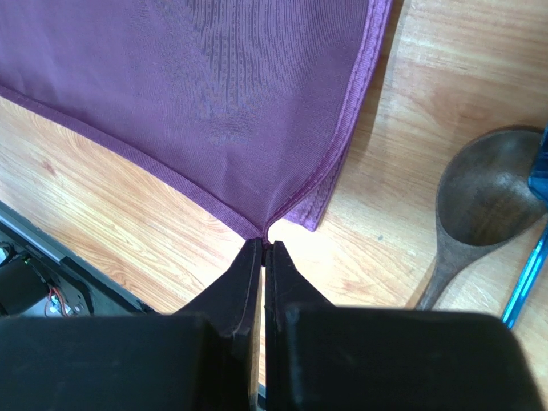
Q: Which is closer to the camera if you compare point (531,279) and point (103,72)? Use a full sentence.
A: Of point (103,72) and point (531,279), the one nearer the lens is point (531,279).
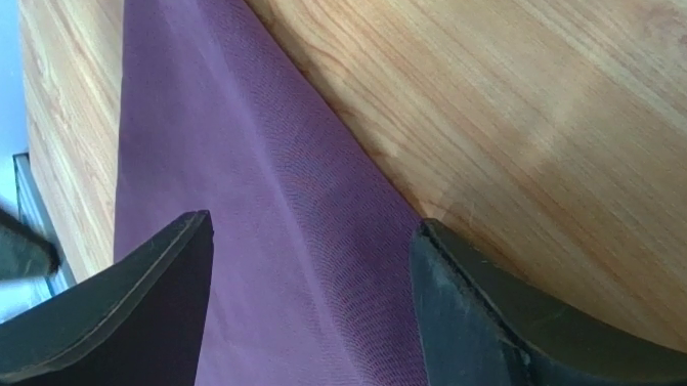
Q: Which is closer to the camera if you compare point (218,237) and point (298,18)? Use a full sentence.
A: Of point (298,18) and point (218,237), the one nearer the lens is point (298,18).
